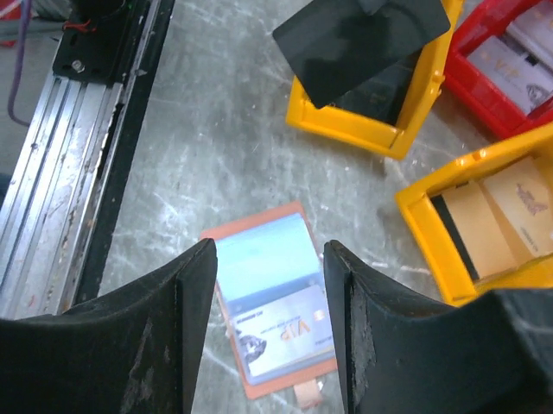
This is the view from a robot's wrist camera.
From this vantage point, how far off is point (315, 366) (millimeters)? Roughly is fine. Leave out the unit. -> 303
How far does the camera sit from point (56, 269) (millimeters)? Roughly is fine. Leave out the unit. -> 335
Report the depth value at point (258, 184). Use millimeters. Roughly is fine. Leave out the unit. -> 349
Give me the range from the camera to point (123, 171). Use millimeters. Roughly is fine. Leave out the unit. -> 360
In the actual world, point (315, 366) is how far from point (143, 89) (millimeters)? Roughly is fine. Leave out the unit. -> 343
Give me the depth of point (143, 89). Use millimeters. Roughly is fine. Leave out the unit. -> 382
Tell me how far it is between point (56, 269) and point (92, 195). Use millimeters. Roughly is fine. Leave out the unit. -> 81
